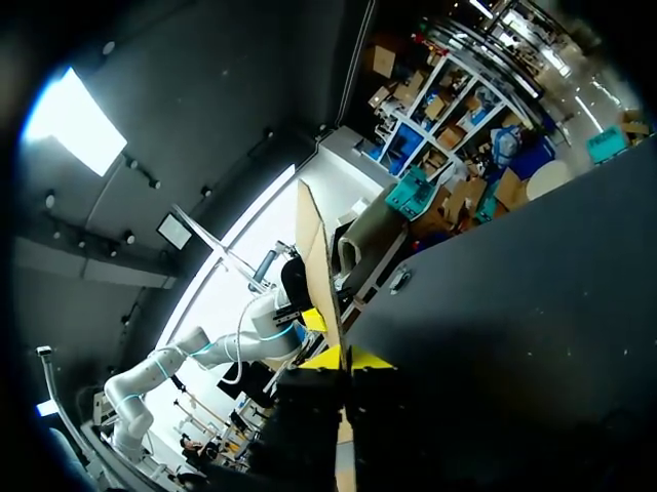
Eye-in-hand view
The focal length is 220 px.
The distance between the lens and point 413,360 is 0.34 m.
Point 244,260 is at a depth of 3.12 m.
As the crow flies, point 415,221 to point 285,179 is 2.26 m.
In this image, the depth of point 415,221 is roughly 1.99 m.
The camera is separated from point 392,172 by 3.32 m.
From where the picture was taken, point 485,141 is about 1.81 m away.
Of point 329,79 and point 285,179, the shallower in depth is point 329,79.
